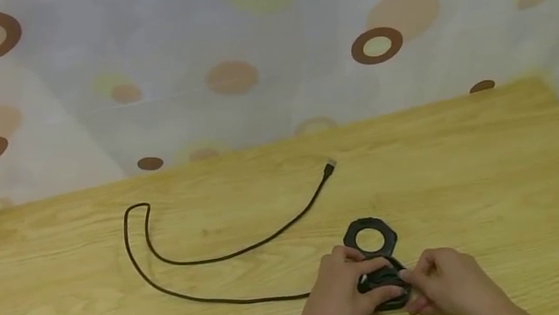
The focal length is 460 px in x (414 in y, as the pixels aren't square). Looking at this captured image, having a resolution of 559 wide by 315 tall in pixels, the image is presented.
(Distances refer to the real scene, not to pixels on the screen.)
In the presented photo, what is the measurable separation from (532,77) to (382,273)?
447 millimetres

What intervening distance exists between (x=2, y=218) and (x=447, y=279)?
28.43 inches

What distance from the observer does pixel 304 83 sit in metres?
0.682

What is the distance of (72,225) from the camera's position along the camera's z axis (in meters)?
0.767

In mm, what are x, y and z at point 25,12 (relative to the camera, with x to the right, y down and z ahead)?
(-277, -175, 480)

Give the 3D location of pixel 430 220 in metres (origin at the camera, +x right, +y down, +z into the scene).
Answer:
(0.214, 0.098, 0.660)

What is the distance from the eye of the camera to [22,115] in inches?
24.05

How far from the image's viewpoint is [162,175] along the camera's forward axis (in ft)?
2.603

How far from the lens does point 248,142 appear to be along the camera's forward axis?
783mm

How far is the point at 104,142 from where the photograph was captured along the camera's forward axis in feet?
2.309

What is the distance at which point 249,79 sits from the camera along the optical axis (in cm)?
64.7

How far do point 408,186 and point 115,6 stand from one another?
1.608 feet

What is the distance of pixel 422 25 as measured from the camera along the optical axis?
62.9 centimetres

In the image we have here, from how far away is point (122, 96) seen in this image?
24.38 inches

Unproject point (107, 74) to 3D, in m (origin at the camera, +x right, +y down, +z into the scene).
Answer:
(-0.224, -0.120, 0.579)
